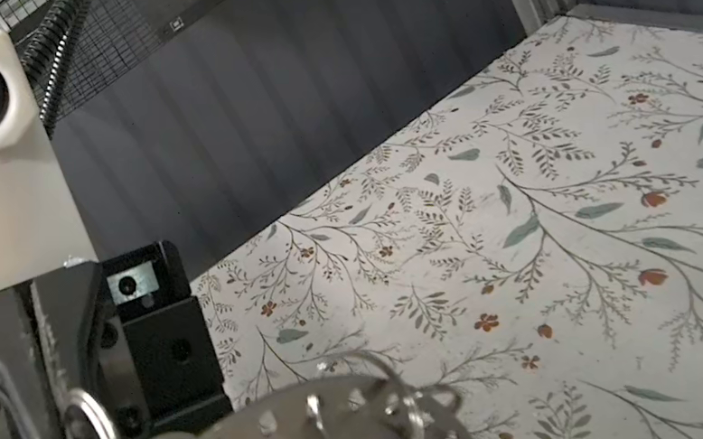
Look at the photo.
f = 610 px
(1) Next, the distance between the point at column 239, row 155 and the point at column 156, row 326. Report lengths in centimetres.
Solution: 62.0 cm
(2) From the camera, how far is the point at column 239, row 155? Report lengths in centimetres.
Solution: 79.3 cm
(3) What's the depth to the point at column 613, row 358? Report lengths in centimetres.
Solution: 48.3 cm
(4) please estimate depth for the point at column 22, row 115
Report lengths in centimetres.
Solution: 15.8 cm
